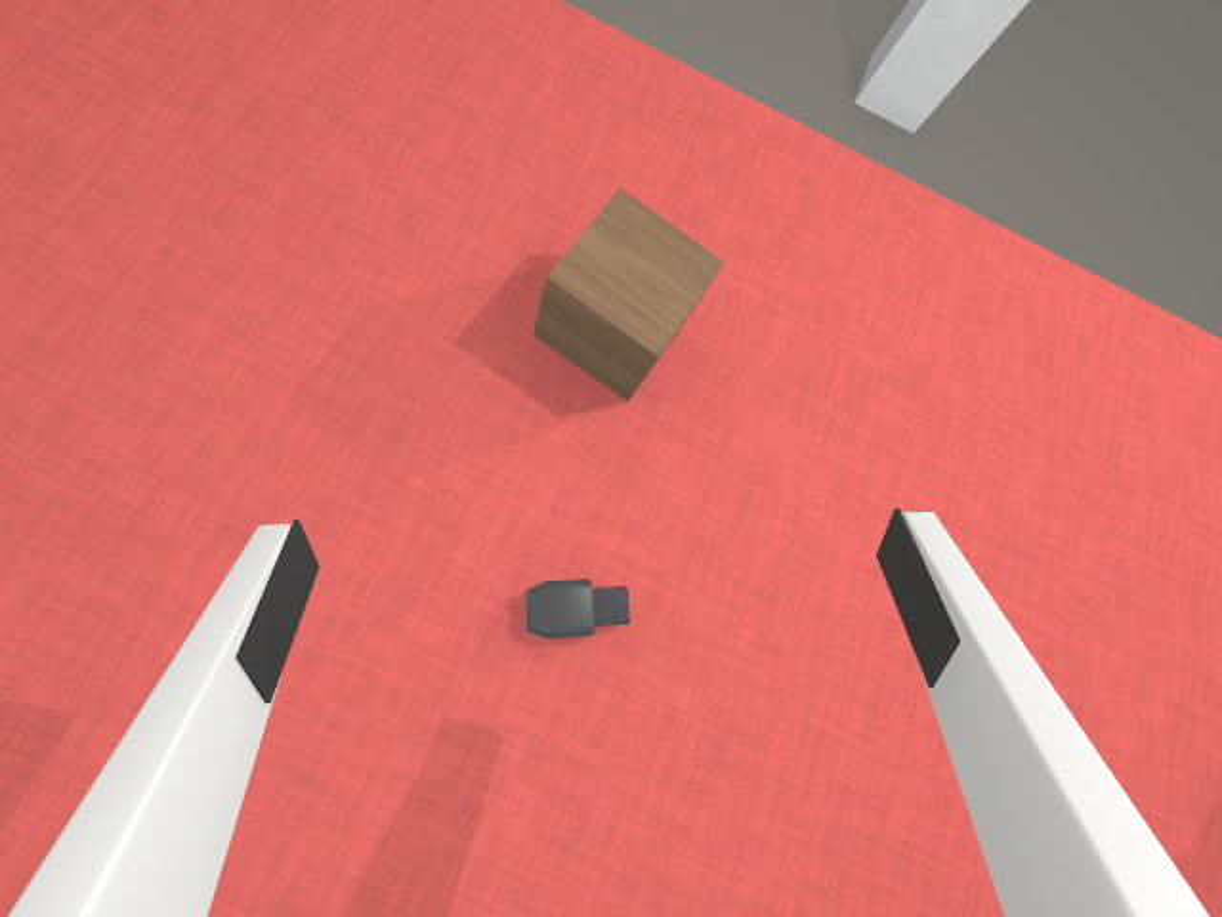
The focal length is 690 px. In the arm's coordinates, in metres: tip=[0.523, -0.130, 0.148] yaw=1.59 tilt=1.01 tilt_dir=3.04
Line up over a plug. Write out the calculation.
Plug: at (573, 608)
Where the gripper would land, going straight down: (543, 583)
Offset right in the image ≈ 0.009 m
Offset up in the image ≈ -0.008 m
Image right, in the arm's axes = (cos(yaw), sin(yaw)) = (cos(1.59), sin(1.59)) = (-0.019, 1.000)
Image up, in the arm's axes = (-sin(yaw), cos(yaw)) = (-1.000, -0.019)
Move = offset right × image right + offset up × image up = 0.009 × (-0.019, 1.000) + (-0.008) × (-1.000, -0.019) = (0.008, 0.009) m
Goal = tip + move = (0.523, -0.130) + (0.008, 0.009) = (0.531, -0.121) m
Length of the move = √(0.008² + 0.009²) = 0.012 m
Lined up already (within 0.02 m)? 0.012 < 0.02, so yes
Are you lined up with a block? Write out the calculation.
Block: at (623, 293)
Where the gripper would land, going straight down: (543, 583)
Offset right in the image ≈ 0.021 m
Offset up in the image ≈ 0.086 m
Image right, in the arm's axes = (cos(yaw), sin(yaw)) = (cos(1.59), sin(1.59)) = (-0.019, 1.000)
Image up, in the arm's axes = (-sin(yaw), cos(yaw)) = (-1.000, -0.019)
Move = offset right × image right + offset up × image up = 0.021 × (-0.019, 1.000) + 0.086 × (-1.000, -0.019) = (-0.086, 0.019) m
Goal = tip + move = (0.523, -0.130) + (-0.086, 0.019) = (0.437, -0.111) m
Length of the move = √((-0.086)² + 0.019²) = 0.088 m
Lined up (within 0.02 m)? 0.088 ≥ 0.02, so no
